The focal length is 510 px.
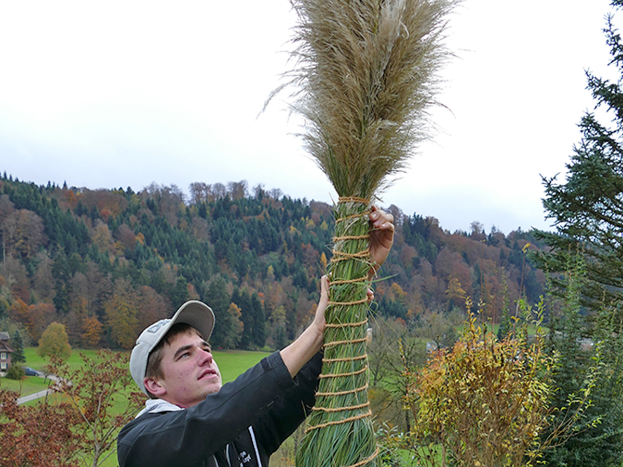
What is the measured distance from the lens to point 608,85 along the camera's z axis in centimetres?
1045

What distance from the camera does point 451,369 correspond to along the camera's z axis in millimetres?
3856

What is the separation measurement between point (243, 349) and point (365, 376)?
20.3 m

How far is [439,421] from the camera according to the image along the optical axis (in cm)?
411

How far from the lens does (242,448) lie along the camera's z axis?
5.65ft

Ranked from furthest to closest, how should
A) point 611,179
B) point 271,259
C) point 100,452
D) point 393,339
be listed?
point 271,259 → point 611,179 → point 100,452 → point 393,339

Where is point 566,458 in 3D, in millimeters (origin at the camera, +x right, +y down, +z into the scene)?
(2702, 2396, 5243)

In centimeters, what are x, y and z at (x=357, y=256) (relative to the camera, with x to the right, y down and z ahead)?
(14, 7, 150)

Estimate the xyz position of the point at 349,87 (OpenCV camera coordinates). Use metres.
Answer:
(0.11, -0.41, 1.44)

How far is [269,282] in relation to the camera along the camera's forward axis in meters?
25.8

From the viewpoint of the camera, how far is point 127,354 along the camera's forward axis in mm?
8424

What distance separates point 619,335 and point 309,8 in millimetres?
6061

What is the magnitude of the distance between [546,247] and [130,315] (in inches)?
572

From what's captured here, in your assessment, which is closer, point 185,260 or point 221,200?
point 185,260

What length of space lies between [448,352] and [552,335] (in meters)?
1.36

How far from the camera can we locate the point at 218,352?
19898 mm

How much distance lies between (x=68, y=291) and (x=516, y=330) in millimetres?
22523

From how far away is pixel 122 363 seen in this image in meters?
7.90

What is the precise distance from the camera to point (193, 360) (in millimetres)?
1694

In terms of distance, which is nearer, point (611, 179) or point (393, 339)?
point (393, 339)

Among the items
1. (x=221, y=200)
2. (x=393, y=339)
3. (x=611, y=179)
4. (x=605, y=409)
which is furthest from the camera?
(x=221, y=200)

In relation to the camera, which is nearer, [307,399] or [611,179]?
[307,399]

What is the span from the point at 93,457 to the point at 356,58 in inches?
334
